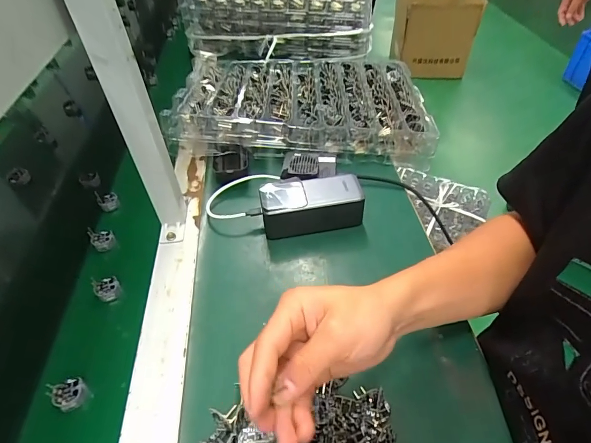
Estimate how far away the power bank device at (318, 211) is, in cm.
48.8
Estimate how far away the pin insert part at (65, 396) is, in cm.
34.7
